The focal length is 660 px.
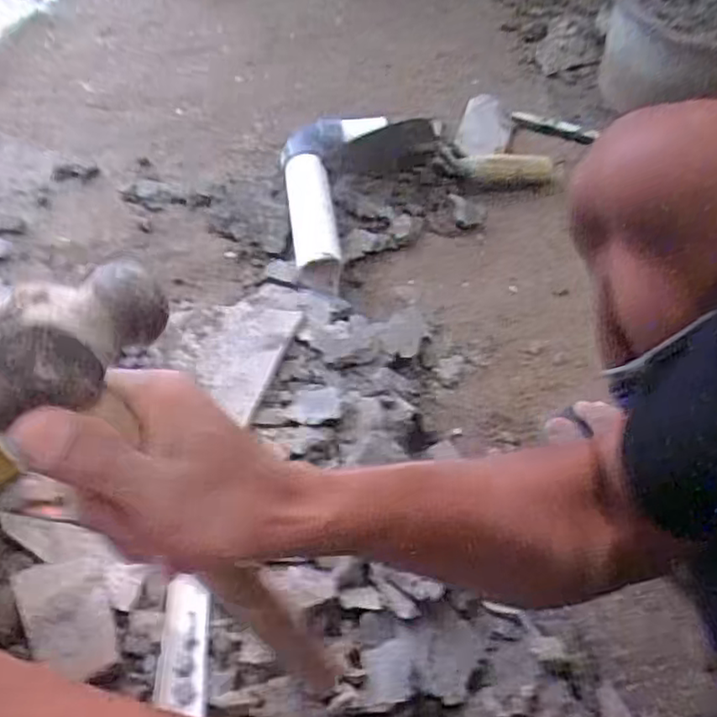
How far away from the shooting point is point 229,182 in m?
0.776

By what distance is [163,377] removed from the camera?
26.9 centimetres

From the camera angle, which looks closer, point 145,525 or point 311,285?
point 145,525

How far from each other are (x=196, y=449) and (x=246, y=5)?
102.9 cm

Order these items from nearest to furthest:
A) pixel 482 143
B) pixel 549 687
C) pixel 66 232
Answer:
pixel 549 687
pixel 66 232
pixel 482 143

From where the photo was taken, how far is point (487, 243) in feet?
2.593

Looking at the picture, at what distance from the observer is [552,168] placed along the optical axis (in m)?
0.836

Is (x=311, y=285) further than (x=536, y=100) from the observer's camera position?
No

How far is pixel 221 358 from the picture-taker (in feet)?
2.097

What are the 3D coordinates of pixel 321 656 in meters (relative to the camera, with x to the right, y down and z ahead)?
(-0.027, 0.222, 0.490)

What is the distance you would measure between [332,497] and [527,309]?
0.509 meters

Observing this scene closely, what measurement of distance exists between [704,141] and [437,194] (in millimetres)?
439

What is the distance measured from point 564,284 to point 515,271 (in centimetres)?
5.8

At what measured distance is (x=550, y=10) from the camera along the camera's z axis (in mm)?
978

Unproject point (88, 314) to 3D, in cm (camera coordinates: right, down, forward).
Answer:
(-8.9, -1.5, 21.7)

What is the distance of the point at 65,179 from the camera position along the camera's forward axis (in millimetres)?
770

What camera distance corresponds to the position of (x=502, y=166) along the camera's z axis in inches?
32.36

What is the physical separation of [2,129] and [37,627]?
62.7cm

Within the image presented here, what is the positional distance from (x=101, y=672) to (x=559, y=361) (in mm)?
518

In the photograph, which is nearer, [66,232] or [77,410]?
[77,410]

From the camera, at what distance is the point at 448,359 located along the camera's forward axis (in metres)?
0.699

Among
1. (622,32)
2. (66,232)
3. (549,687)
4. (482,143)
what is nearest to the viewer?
(549,687)

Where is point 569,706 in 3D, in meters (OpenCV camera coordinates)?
(0.172, 0.283, 0.535)
